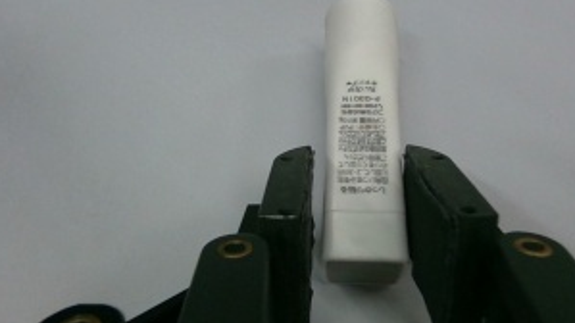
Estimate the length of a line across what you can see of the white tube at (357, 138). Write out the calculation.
Actual span ≈ 1.5 cm
Edge pixels: (327, 138), (400, 138)
Apparent span = 400 − 327 = 73 px
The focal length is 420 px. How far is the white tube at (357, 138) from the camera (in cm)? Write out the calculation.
Distance = focal length × actual span ÷ apparent span = 420 × 1.5 ÷ 73 = 8.6 cm
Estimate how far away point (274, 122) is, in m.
0.138
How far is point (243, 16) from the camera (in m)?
0.169
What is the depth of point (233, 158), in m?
0.130
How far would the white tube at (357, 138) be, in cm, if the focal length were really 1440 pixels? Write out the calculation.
Distance = focal length × actual span ÷ apparent span = 1440 × 1.5 ÷ 73 = 29.6 cm
